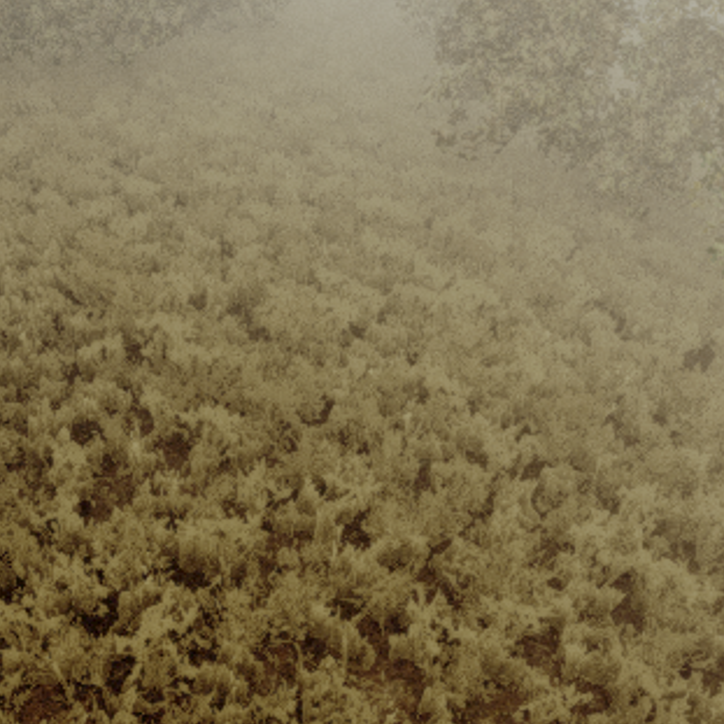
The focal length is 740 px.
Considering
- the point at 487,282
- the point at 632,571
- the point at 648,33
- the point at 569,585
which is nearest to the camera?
the point at 569,585

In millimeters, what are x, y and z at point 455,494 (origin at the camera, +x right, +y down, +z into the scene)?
(805, 1168, 6693)

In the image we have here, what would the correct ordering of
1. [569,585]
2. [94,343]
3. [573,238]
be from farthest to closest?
[573,238] > [94,343] > [569,585]

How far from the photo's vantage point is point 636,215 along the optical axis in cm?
1177

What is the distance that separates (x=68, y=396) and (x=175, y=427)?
132 centimetres

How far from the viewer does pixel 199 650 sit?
5394 mm

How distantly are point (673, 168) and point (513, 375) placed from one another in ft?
18.2

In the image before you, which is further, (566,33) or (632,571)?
(566,33)

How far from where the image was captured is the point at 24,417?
686 cm

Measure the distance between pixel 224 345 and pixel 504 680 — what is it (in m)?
4.06

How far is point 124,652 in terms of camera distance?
478 centimetres

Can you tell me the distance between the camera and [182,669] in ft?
15.9

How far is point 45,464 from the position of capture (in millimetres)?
6425

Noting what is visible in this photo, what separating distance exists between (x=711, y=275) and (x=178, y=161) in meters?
7.88

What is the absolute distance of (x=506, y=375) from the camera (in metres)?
8.69

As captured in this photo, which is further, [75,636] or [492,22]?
[492,22]

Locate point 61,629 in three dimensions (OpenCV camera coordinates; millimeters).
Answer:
(-1994, 1763, 4845)

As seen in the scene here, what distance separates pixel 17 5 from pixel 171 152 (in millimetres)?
4600

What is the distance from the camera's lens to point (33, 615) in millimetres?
5012

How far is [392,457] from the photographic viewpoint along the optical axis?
692cm

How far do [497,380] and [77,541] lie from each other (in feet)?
14.6

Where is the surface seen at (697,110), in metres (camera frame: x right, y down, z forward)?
(4.80, -3.64, 10.98)

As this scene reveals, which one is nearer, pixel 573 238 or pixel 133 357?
pixel 133 357
